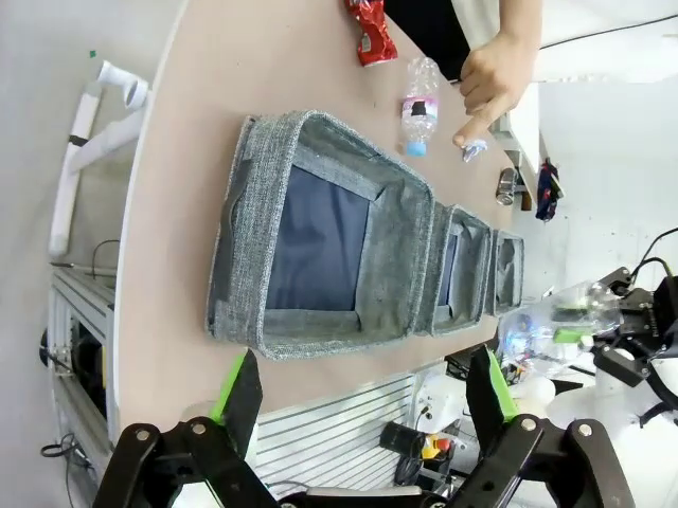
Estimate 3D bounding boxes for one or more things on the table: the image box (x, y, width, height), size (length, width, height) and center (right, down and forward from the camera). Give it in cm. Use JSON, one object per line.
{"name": "gray fabric storage basket", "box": [206, 111, 228, 248], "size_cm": [29.7, 22.7, 8.8], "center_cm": [-0.3, -0.8, 43.4]}

